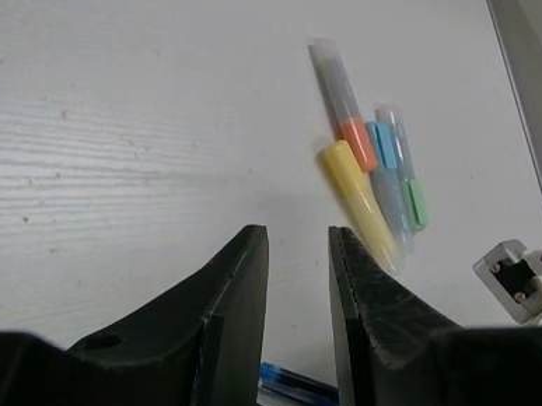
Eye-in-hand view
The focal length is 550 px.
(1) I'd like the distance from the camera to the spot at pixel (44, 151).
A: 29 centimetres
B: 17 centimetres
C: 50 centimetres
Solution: A
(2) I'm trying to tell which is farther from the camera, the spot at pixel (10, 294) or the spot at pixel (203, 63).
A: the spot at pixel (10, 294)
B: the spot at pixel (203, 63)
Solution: B
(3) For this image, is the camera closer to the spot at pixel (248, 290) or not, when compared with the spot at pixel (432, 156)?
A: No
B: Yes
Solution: B
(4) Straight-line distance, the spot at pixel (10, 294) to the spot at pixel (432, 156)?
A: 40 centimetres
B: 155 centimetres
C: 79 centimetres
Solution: A
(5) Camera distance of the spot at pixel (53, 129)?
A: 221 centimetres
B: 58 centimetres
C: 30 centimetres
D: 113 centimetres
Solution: C
